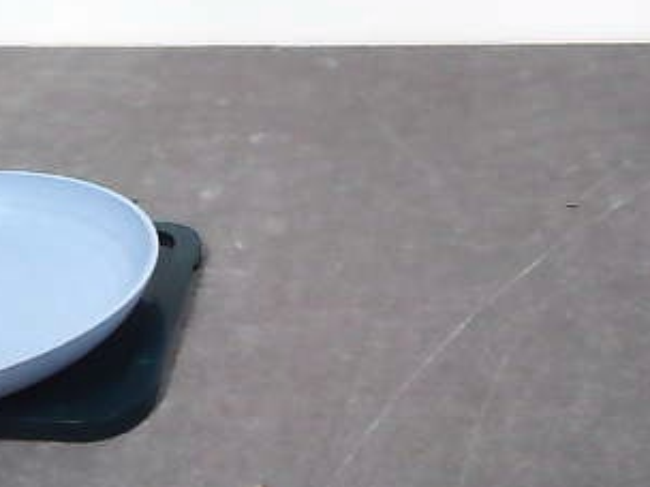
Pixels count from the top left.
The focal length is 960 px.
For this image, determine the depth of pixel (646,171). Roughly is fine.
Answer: Approx. 55 centimeters
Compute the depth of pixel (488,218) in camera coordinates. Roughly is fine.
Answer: Approx. 50 centimeters
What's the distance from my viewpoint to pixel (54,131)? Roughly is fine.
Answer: Approx. 61 centimeters
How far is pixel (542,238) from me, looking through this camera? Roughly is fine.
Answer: Approx. 48 centimeters
